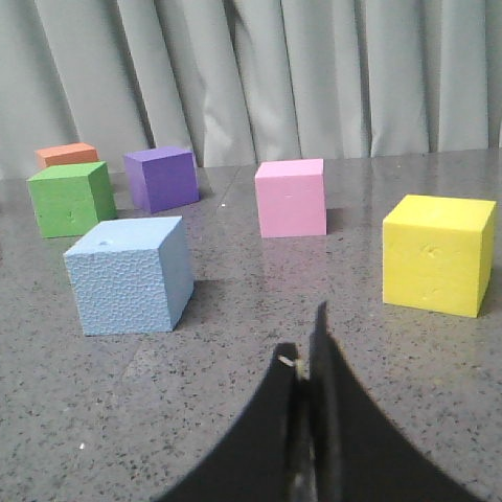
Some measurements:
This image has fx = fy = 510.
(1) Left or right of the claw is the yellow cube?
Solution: Right.
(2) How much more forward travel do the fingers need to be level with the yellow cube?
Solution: About 20.1 centimetres.
